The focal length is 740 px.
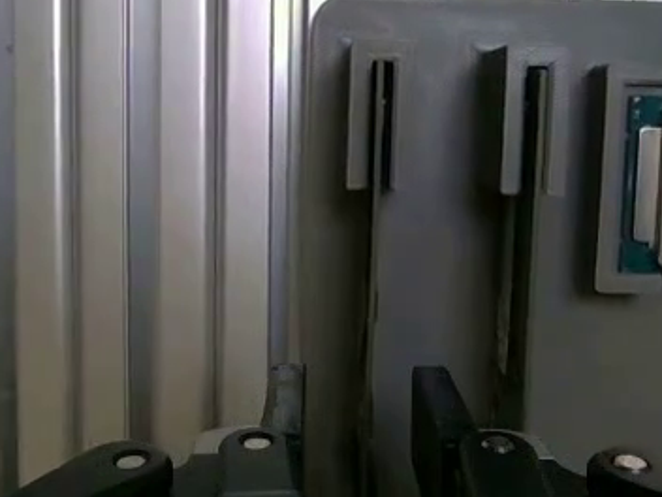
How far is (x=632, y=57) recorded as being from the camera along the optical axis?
193mm

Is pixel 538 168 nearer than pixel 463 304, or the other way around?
pixel 538 168

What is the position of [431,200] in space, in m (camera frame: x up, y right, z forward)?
(0.013, 0.026, 0.197)

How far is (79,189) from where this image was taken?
0.204 meters

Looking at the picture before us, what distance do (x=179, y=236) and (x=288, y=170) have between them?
3.6 cm

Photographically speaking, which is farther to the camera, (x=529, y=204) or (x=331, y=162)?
(x=331, y=162)

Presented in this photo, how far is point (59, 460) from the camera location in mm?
214

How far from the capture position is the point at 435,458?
0.127 m

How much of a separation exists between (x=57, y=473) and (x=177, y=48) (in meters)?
0.131

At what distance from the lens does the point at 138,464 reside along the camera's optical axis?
104 millimetres

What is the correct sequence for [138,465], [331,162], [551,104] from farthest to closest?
[331,162] > [551,104] > [138,465]

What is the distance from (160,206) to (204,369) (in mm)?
48

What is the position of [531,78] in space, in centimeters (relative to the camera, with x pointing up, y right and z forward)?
(4.1, 4.7, 17.4)

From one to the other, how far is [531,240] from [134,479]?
0.110 m

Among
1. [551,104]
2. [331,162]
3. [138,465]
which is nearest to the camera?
[138,465]

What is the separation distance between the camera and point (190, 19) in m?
0.198

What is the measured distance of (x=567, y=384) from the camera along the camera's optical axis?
0.679 feet

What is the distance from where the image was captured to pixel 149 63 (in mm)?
200

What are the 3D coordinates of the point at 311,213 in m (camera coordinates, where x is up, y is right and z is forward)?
(0.010, -0.006, 0.201)

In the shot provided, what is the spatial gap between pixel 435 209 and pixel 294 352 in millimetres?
57

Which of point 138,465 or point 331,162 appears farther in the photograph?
point 331,162

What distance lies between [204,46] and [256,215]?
0.161ft

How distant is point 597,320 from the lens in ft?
0.670
